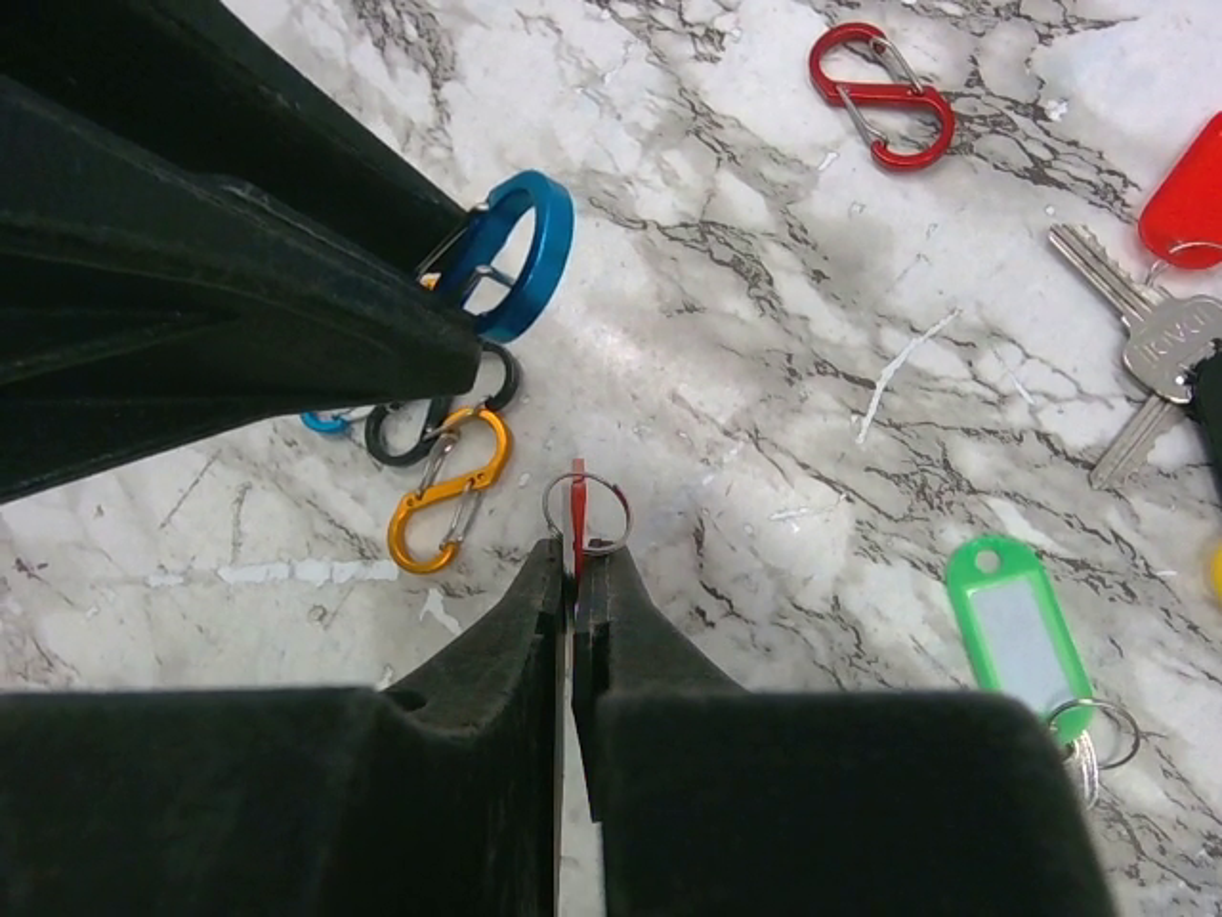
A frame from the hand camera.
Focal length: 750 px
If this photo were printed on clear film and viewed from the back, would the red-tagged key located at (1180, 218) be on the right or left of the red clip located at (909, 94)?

left

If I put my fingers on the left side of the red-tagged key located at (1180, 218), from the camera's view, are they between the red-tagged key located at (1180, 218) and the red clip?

yes

